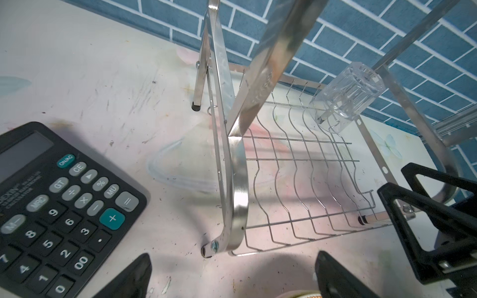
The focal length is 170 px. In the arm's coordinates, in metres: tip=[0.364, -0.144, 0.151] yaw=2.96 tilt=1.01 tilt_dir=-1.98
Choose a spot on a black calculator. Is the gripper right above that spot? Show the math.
Black calculator: at (51, 206)
Where the gripper would land: (192, 261)
Gap right in the picture: about -0.150 m
Gap up in the picture: about 0.047 m
Picture right, in the arm's axes = (cos(yaw), sin(yaw)) = (cos(2.96), sin(2.96)) = (-0.984, 0.181)
Picture up, in the arm's axes = (-sin(yaw), cos(yaw)) = (-0.181, -0.984)
Move = gap right * picture right + gap up * picture up = -0.150 * (-0.984, 0.181) + 0.047 * (-0.181, -0.984) = (0.139, -0.073) m
New position = tip + move = (0.364, -0.144) + (0.139, -0.073) = (0.503, -0.217) m
Distance to move = sqrt(0.139^2 + (-0.073)^2) = 0.157 m
Lined up (within 0.02 m)? 0.157 >= 0.02, so no
